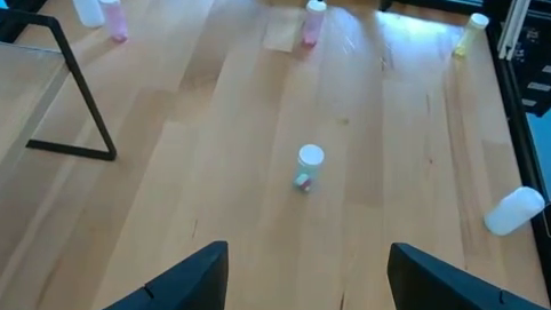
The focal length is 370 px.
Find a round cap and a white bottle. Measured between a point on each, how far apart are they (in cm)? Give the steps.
Round cap: at (311, 155), depth ~ 39.5 cm
White bottle: at (519, 206), depth ~ 39.8 cm
Difference across the image ~ 23.3 cm
Depth difference = 39.8 - 39.5 = 0.3 cm
Straight-line distance = sqrt(difference across the image**2 + depth difference**2) = sqrt(23.3**2 + 0.3**2) = 23.3 cm
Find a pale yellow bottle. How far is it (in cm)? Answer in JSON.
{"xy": [476, 24], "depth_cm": 56.5}
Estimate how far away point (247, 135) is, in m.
0.475
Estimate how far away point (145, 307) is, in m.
0.066
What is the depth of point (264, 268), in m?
0.389
